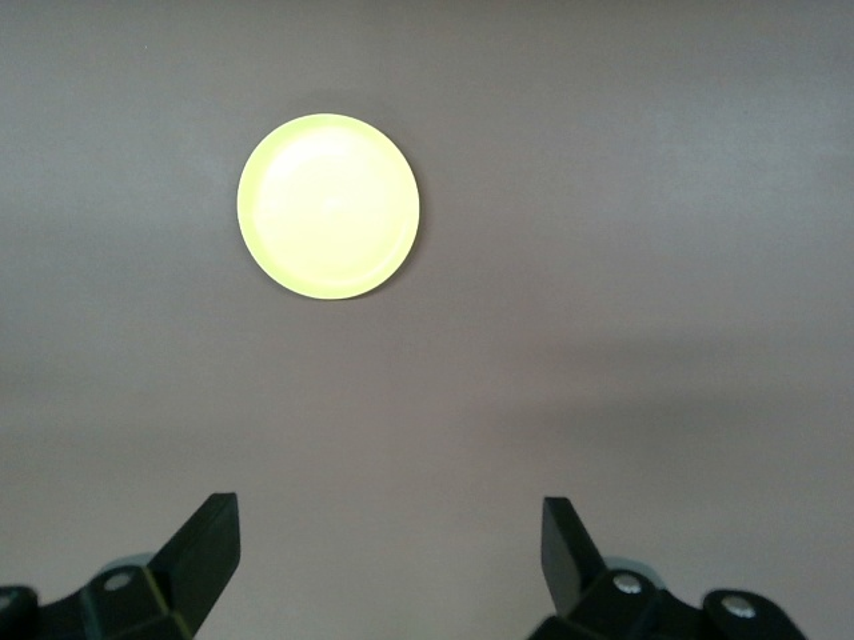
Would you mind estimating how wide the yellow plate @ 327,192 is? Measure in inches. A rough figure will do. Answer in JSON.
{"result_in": 7}
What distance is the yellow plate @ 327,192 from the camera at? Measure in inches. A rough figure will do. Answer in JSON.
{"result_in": 21}
